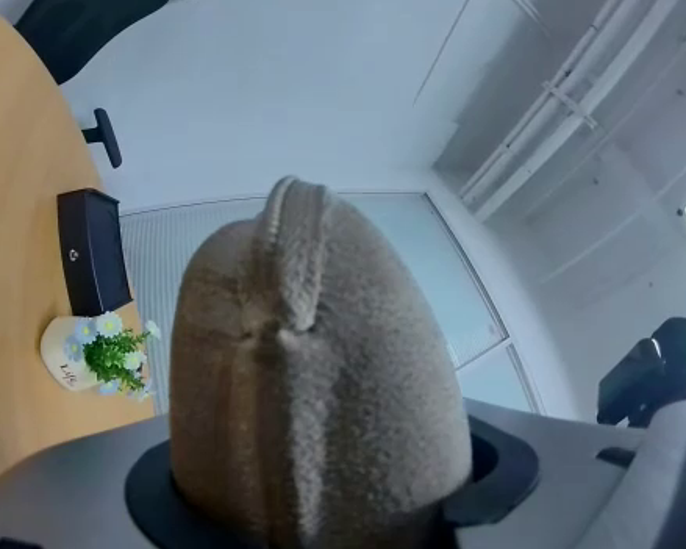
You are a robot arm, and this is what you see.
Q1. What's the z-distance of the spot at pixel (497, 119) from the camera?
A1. 156.2 centimeters.

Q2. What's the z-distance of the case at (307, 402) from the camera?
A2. 5.3 centimeters.

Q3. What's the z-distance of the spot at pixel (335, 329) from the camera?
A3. 6.0 centimeters.

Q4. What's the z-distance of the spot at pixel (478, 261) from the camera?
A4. 142.2 centimeters.

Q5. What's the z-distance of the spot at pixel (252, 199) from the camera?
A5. 112.7 centimeters.

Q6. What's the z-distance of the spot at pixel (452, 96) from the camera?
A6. 127.7 centimeters.

